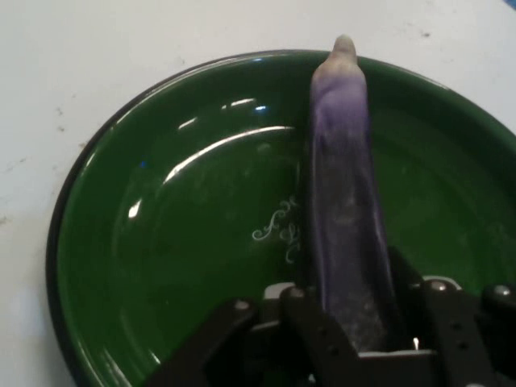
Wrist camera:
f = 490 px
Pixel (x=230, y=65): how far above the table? ~3.4 centimetres
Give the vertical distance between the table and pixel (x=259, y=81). ~2.6 centimetres
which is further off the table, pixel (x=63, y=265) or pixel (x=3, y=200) Pixel (x=63, y=265)
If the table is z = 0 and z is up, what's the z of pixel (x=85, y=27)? ~0.0 centimetres
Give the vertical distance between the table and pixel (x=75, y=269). ~2.8 centimetres
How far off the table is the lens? ~20.2 centimetres
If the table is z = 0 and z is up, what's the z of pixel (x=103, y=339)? ~2.4 centimetres
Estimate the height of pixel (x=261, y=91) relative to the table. ~2.2 centimetres
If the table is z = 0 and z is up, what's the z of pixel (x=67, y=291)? ~3.1 centimetres
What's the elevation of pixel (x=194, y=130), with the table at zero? ~1.6 centimetres
